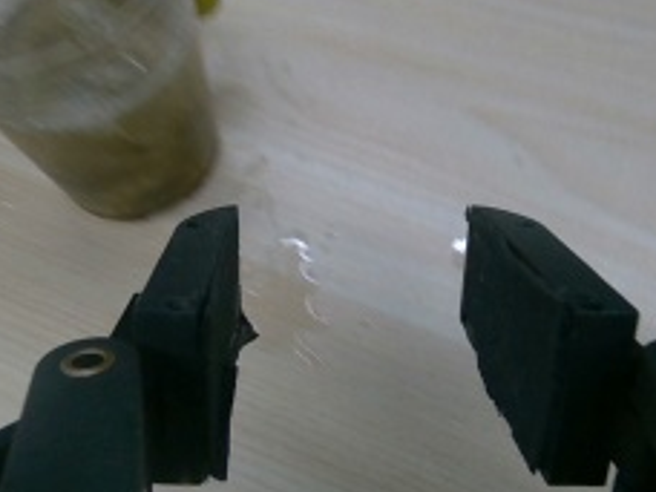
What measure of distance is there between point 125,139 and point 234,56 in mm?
71

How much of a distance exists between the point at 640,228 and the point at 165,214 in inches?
5.15

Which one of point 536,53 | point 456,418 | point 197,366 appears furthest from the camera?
point 536,53

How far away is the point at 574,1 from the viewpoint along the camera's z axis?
206 millimetres

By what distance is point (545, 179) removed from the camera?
17.9 centimetres

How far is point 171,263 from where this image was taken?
83mm

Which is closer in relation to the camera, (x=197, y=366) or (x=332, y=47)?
(x=197, y=366)

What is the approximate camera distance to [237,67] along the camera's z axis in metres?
0.20

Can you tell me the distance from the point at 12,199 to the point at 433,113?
0.421ft

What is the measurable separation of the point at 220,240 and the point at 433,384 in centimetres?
8.5

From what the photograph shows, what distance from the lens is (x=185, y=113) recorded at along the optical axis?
15.3 cm

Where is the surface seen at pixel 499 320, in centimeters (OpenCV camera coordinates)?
(2.4, 1.0, 9.0)

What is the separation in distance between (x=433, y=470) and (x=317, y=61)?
125mm

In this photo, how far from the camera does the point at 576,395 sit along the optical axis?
7.5 centimetres

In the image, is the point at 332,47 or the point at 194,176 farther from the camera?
the point at 332,47

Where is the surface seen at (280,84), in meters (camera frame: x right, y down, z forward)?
(-0.015, -0.051, 0.195)

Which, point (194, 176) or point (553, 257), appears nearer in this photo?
point (553, 257)

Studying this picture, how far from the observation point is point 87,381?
0.07 m

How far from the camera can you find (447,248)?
0.559 ft

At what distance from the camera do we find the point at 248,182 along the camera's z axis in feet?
0.59

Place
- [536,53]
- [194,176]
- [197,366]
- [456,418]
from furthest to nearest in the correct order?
[536,53]
[194,176]
[456,418]
[197,366]

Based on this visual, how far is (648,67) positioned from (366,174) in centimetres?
9.5

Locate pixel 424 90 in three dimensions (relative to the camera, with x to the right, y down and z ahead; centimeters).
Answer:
(2.9, -4.8, 19.2)
